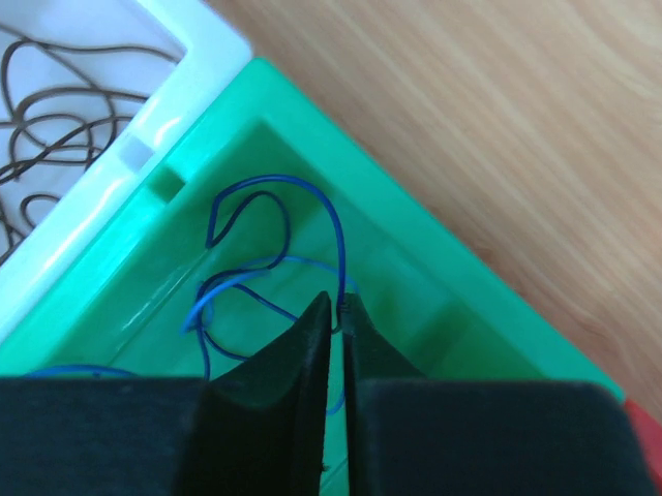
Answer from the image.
Q: Along the camera's viewing axis, how much farther is the surface at [355, 80] than the surface at [204, 57]?
A: 77 mm more distance.
Q: If I drew a straight line from the surface at [510, 337] to the surface at [355, 80], how long would it be?
A: About 118 mm.
Q: Which of the surface at [375, 208] and the surface at [603, 45] is the camera farther from?
A: The surface at [603, 45], I'd say.
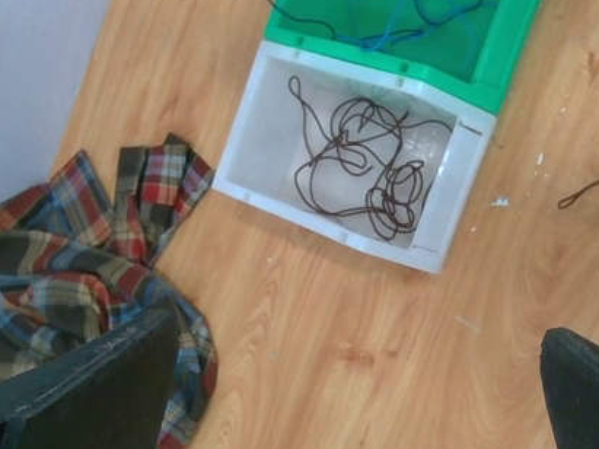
Q: Along the camera's viewing axis, how much farther is the surface at [12, 184] than the surface at [516, 196]?
A: 242 mm more distance.
Q: If I drew a straight line from the surface at [12, 184] to the surface at [3, 298], how long would it be?
A: About 124 mm.
Q: Which of the surface at [295, 314] and the surface at [417, 104] is the camera farther from?
A: The surface at [295, 314], I'd say.
